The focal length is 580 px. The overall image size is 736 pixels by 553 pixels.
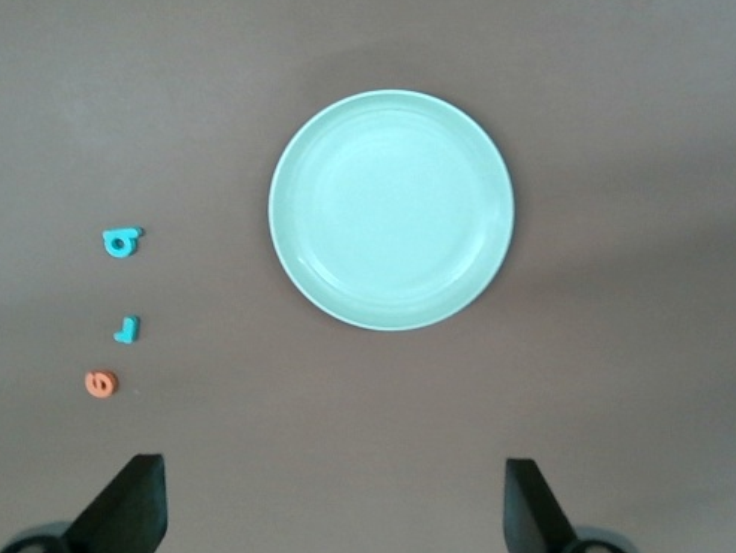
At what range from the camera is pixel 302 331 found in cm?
53.0

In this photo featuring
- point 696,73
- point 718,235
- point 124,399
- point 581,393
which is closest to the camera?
point 696,73

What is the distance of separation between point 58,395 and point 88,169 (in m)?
0.225

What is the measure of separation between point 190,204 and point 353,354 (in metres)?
0.197

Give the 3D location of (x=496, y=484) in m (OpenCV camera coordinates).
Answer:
(0.124, 0.201, 0.560)

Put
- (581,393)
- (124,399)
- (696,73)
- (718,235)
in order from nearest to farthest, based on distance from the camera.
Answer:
(696,73), (718,235), (581,393), (124,399)

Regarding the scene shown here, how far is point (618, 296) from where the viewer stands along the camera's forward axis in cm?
50.0

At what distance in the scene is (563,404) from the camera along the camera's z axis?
53.2cm

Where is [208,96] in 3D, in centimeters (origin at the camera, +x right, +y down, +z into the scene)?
(-13.3, -15.0, 47.7)

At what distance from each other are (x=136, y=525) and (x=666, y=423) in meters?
0.521

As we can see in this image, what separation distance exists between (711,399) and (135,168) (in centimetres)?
55.4

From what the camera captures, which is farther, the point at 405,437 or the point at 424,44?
the point at 405,437

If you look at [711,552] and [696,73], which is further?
[711,552]

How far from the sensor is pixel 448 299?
1.625 ft

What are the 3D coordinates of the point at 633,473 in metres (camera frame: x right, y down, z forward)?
(0.253, 0.187, 0.547)

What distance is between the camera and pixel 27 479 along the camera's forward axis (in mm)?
594

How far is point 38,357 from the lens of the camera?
55.6cm

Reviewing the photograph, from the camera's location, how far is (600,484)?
1.811 ft

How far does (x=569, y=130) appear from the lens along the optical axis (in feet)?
1.525

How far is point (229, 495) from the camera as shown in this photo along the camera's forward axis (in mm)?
584

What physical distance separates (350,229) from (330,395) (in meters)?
0.161

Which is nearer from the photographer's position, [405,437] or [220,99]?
[220,99]

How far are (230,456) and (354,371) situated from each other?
15.5 cm
